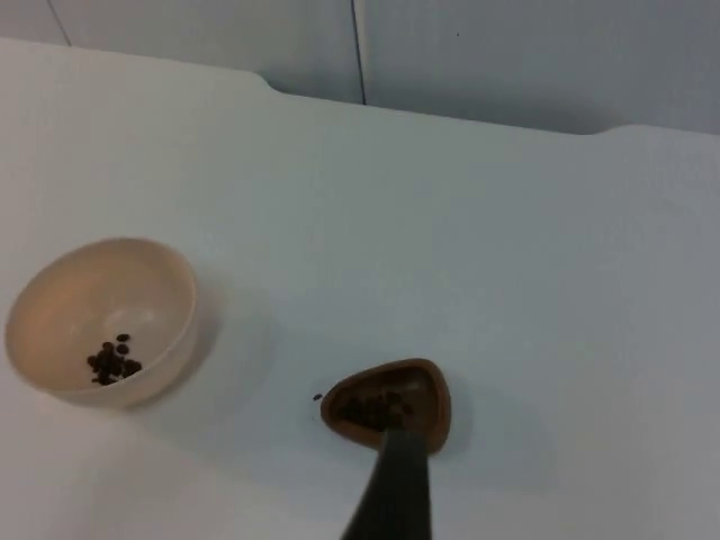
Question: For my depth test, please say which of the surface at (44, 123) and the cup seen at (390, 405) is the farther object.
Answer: surface at (44, 123)

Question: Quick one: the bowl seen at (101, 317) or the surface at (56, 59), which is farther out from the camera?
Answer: surface at (56, 59)

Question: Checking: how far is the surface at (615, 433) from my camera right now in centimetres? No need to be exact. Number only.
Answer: 49

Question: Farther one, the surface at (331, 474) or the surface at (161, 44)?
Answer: surface at (161, 44)

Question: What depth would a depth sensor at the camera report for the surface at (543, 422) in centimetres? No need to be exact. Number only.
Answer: 50

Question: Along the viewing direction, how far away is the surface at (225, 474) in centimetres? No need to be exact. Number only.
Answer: 49

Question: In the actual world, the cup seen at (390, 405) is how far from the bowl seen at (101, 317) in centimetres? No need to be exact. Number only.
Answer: 26

